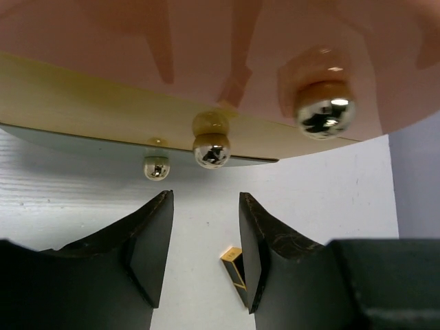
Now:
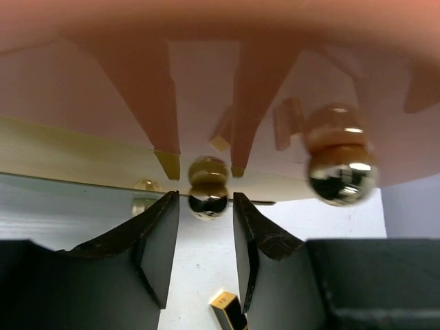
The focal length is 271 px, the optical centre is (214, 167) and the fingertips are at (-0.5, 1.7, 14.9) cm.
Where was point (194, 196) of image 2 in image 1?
[198, 146]
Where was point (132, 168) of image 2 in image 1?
[140, 125]
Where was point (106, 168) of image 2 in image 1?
[118, 122]
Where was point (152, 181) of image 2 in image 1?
[161, 139]
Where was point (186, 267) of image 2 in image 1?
[196, 224]
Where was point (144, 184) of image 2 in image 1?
[154, 142]
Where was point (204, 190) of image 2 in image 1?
[207, 140]
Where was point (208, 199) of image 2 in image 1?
[211, 149]
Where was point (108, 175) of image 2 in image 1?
[121, 130]
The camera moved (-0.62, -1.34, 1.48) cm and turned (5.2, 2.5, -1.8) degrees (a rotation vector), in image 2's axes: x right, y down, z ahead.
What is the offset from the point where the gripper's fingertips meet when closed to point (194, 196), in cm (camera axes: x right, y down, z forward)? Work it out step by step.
Match in image 1: (198, 146)
Lens distortion: small
Corrected for the turn = (198, 146) rotated by (-5.2, -2.5, 1.8) degrees = (186, 170)
Shift in y = 170 - 196 = -26 px
Pixels from centre = 170 - 167 = 3 px
Depth = (focal length * move down - pixels from centre * move ahead) / shift = (271 * (-1.34) - 3 * 1.48) / (-26) = (-363.14 - 4.44) / (-26) = -367.58 / (-26) = 14.1 cm
Right of the camera = (x - centre x) * depth / focal length = (194 - 214) * 14.1 / 271 = -1.0 cm
Down from the camera = (y - centre y) * depth / focal length = (196 - 167) * 14.1 / 271 = 1.5 cm
From the fingertips = (right, down, depth) - fingertips = (-1.0, 1.5, 14.1) - (-0.5, 1.7, 14.9) = (-0.5, -0.2, -0.8) cm
Between the fingers? yes
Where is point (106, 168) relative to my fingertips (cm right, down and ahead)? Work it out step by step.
Match in image 1: (118, 122)
Lens distortion: small
Corrected for the turn = (118, 122) rotated by (-5.2, -2.5, 1.8) degrees = (107, 143)
Shift in y = 143 - 168 = -25 px
Pixels from centre = 143 - 167 = -24 px
Depth = (focal length * move down - pixels from centre * move ahead) / shift = (271 * (-1.34) - (-24) * 1.48) / (-25) = (-363.14 - (-35.52)) / (-25) = -327.62 / (-25) = 13.1 cm
Right of the camera = (x - centre x) * depth / focal length = (106 - 214) * 13.1 / 271 = -5.2 cm
Down from the camera = (y - centre y) * depth / focal length = (168 - 167) * 13.1 / 271 = 0.0 cm
From the fingertips = (right, down, depth) - fingertips = (-5.2, 0.0, 13.1) - (-0.5, 1.7, 14.9) = (-4.7, -1.7, -1.8) cm
Between the fingers? no
